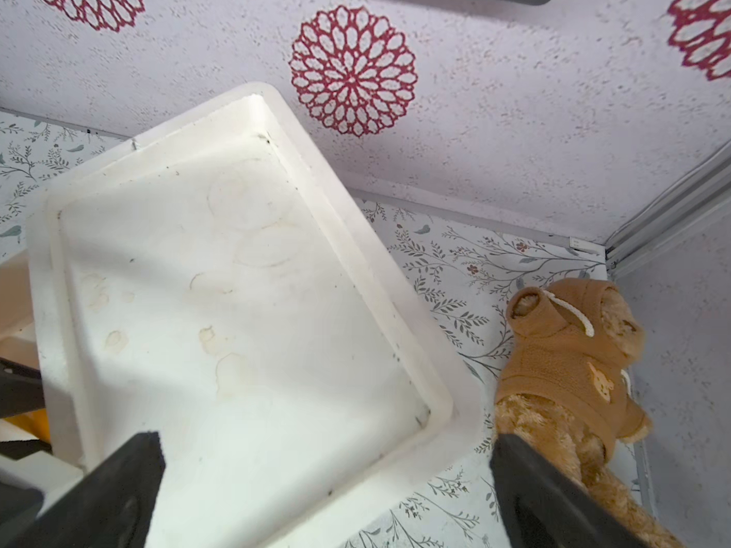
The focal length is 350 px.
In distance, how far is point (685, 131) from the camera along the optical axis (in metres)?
0.441

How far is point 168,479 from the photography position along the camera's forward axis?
178mm

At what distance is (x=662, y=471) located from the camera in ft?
1.583

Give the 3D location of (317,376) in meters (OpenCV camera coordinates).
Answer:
(-0.029, 0.054, 0.200)

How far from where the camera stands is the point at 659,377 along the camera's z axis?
0.512m

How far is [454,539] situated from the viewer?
0.391 meters

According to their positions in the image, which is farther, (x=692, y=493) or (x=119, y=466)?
(x=692, y=493)

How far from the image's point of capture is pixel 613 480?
14.25 inches

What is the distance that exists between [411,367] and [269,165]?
17.1cm

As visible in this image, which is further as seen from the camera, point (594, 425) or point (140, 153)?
point (594, 425)

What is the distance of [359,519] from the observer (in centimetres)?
16.3

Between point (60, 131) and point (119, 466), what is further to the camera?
point (60, 131)

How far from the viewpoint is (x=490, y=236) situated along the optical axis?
1.873ft

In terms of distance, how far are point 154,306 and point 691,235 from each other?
0.637 metres

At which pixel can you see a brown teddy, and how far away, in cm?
(575, 374), 39.2 cm

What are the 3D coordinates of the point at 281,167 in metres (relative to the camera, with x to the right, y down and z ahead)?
(-0.065, -0.076, 0.255)

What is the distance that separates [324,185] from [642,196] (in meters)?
0.515

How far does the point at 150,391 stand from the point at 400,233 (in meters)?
0.418
